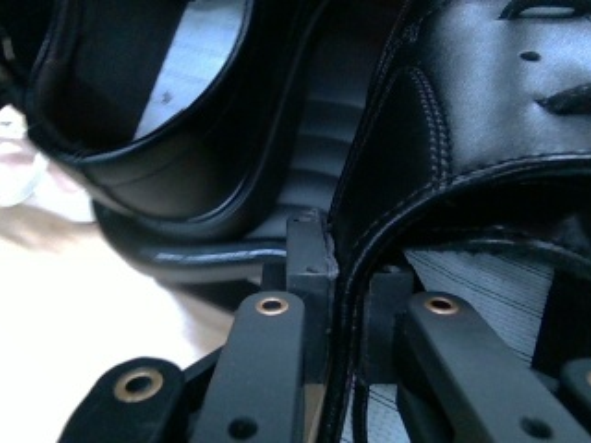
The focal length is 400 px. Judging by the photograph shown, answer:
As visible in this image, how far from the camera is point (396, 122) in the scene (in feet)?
0.32

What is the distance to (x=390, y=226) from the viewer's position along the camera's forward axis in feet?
0.27

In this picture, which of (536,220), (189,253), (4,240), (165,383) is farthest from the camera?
(4,240)

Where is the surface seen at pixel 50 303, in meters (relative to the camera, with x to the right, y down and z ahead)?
(-0.189, 0.064, 0.311)

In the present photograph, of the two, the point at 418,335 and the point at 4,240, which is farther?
the point at 4,240

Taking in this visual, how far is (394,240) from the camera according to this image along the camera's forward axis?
0.278 feet

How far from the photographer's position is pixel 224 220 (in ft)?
0.59

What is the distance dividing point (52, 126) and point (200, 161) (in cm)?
4.8

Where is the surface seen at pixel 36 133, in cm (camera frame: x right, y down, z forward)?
(-8.3, -2.8, 12.9)

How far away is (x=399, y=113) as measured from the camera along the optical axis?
0.321 ft

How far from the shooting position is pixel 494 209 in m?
0.08

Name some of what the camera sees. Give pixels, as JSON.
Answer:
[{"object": "black leather lace-up shoe", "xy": [501, 139]}]

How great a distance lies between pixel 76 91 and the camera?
0.513 feet

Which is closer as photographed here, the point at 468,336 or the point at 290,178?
the point at 468,336

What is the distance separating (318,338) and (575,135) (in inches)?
2.59

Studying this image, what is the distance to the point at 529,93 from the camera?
87 millimetres

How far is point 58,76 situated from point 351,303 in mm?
138

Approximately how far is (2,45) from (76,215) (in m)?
0.22
